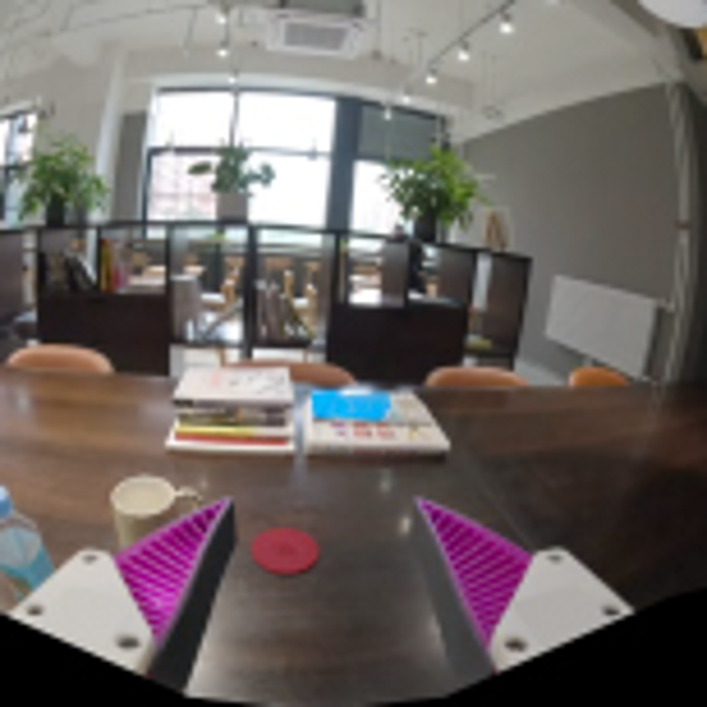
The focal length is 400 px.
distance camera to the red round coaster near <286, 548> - 48.1 cm
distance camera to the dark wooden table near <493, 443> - 84.9 cm
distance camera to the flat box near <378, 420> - 83.8 cm
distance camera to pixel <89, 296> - 158.5 cm
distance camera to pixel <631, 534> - 50.9 cm
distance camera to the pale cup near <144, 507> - 41.8 cm
